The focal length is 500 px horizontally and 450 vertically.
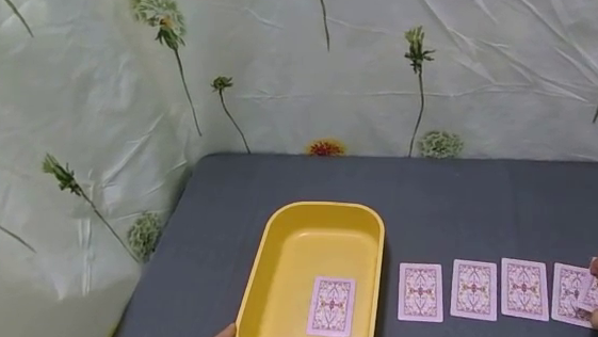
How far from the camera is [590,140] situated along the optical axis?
716mm

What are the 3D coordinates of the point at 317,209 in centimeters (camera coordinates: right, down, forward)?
(2.8, 6.2, 70.3)

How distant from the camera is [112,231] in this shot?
2.484 ft

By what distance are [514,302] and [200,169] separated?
0.562m

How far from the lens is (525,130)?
73.3 centimetres

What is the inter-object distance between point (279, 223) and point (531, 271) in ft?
1.133

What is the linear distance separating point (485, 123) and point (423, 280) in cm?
28.0

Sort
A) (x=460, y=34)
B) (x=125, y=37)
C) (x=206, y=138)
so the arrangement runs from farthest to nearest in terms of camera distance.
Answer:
(x=206, y=138), (x=125, y=37), (x=460, y=34)

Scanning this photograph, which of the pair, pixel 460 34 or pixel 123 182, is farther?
pixel 123 182

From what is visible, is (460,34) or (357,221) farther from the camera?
(357,221)

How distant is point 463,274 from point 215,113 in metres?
0.467

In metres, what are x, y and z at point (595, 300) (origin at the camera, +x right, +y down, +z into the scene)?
(0.357, 0.177, 0.582)

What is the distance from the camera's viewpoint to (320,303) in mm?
677

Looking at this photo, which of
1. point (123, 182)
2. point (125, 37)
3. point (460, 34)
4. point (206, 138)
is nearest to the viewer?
point (460, 34)

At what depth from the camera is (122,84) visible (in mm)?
723

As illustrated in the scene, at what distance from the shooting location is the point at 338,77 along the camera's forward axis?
0.730 m

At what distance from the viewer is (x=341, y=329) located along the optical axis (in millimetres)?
650

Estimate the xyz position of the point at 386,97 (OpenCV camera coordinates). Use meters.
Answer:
(0.133, -0.120, 0.742)

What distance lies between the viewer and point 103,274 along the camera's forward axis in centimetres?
67.6

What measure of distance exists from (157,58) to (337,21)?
0.913ft

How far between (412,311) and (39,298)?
0.421 m

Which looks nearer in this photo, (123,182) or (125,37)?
(125,37)

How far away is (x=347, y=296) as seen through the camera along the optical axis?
67.5cm
